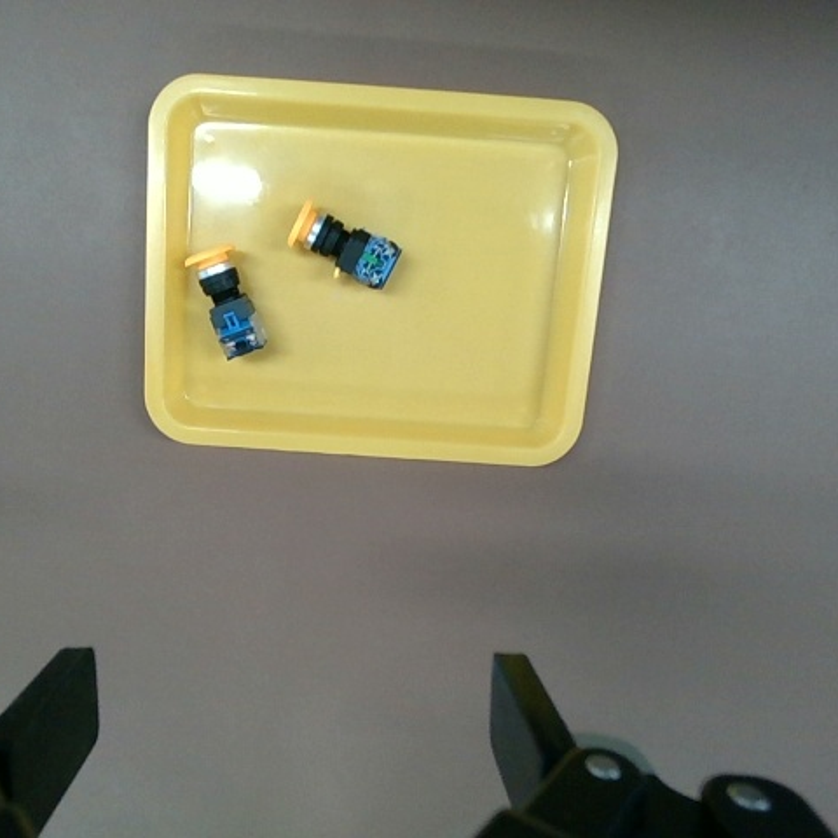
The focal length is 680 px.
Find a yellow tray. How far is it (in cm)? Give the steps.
Location: (458, 362)
Edges: (147, 255), (598, 286)
Size in pixels = sqrt((598 - 147)**2 + (286 - 255)**2) = 452 px
Real size ~ 33.6 cm
Depth = focal length * real size / size in pixels = 680 * 33.6 / 452 = 50.5 cm
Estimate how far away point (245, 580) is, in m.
0.569
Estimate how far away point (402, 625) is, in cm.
57.6
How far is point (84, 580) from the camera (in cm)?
56.9
